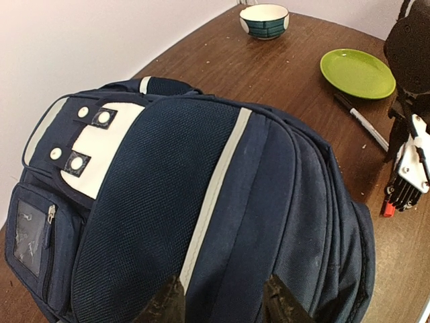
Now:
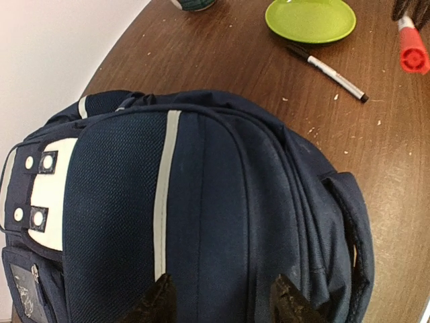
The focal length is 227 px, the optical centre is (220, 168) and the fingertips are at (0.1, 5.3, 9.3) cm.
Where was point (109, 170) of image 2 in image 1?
[172, 140]
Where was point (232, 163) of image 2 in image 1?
[286, 161]
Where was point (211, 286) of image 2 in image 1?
[244, 257]
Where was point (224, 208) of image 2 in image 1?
[272, 194]
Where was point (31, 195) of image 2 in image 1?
[76, 141]
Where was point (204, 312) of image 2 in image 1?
[229, 280]
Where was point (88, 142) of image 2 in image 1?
[157, 111]
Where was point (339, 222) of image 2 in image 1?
[358, 230]
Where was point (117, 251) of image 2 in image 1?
[158, 210]
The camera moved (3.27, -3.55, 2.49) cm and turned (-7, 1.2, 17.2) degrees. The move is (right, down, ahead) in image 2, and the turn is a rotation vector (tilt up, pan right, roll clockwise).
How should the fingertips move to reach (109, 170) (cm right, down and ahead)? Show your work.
In image 1: (172, 140)
Lens distortion: too large to triangulate
Depth ≈ 16.0 cm
Right of the camera ≈ -8.5 cm
Down from the camera ≈ 0.2 cm
Offset = (right, down, depth) - fingertips = (-8.5, 0.2, 16.0) - (0.1, 5.3, 9.3) = (-8.6, -5.1, 6.7) cm
Would the fingertips close on that exact spot? no
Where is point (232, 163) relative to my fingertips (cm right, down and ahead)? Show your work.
In image 1: (286, 161)
Lens distortion: small
With the camera's turn undone = (286, 161) rotated by (7, -1.2, -17.2) degrees = (273, 115)
Parallax in y = 115 - 163 = -48 px
Pixels from centre = 115 - 168 = -53 px
Depth = (focal length · move down - pixels from centre · move ahead) / parallax = (227 · (-3.55) - (-53) · 2.49) / (-48) = (-805.85 - (-131.97)) / (-48) = -673.88 / (-48) = 14.0 cm
Right of the camera = (x - centre x) · depth / focal length = (232 - 220) · 14.0 / 227 = 0.7 cm
Down from the camera = (y - centre y) · depth / focal length = (163 - 168) · 14.0 / 227 = -0.3 cm
Offset = (right, down, depth) - fingertips = (0.7, -0.3, 14.0) - (0.1, 5.3, 9.3) = (0.6, -5.6, 4.7) cm
Would the fingertips close on that exact spot? no
